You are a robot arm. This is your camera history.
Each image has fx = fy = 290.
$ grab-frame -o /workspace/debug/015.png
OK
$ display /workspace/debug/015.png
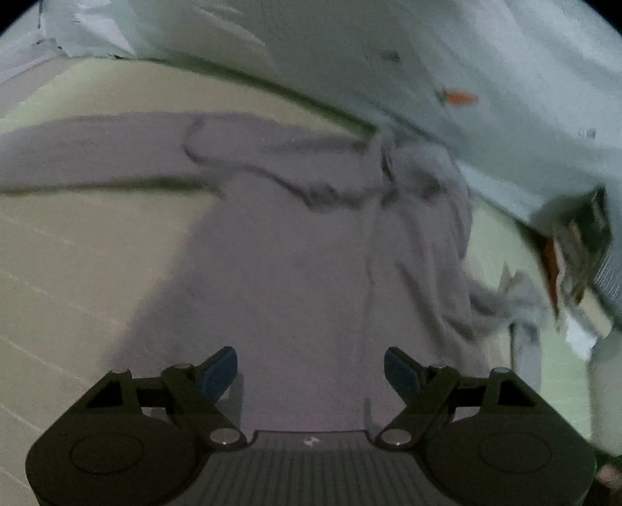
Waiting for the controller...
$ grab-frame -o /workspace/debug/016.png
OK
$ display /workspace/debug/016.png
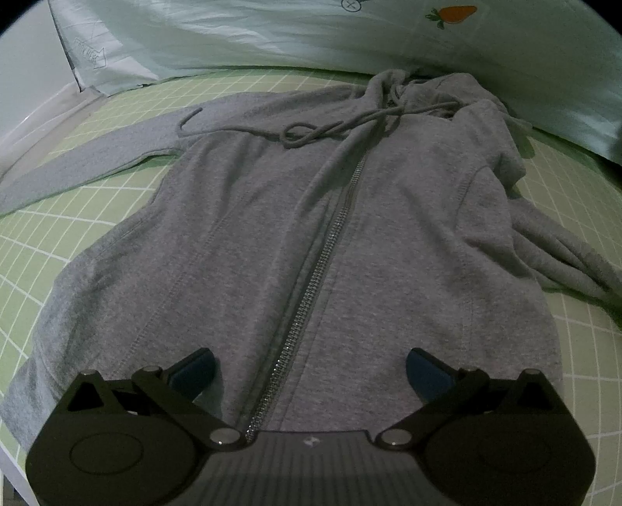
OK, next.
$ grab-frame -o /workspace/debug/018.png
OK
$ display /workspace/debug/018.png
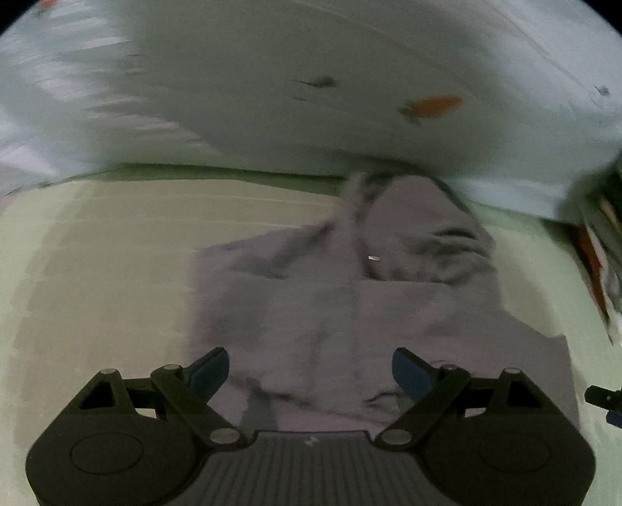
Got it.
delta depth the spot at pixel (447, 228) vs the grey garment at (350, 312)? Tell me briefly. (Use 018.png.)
Looks like 63 millimetres.
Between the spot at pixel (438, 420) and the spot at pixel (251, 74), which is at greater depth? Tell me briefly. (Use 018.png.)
The spot at pixel (251, 74), by depth.
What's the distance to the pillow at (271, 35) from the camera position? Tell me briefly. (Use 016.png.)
294 millimetres from the camera.
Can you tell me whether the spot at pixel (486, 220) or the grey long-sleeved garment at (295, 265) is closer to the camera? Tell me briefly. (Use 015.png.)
The grey long-sleeved garment at (295, 265) is in front.
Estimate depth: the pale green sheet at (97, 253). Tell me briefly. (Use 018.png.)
About 238 millimetres from the camera.
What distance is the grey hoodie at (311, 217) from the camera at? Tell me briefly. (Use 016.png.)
It's about 184 millimetres away.
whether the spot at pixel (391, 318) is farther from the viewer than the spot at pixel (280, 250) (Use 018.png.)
No.
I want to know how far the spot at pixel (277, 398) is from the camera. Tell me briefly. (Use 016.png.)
About 129 millimetres.
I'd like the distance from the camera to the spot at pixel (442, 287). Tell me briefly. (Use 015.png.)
Somewhere near 289 millimetres.
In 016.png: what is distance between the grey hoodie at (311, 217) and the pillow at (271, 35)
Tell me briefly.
Just about 320 millimetres.
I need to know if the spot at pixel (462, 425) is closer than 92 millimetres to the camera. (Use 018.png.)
Yes.
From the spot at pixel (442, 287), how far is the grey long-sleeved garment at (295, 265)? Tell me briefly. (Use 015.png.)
Straight line: 165 millimetres.
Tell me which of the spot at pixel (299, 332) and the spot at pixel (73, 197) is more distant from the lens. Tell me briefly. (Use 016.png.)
Probably the spot at pixel (73, 197).
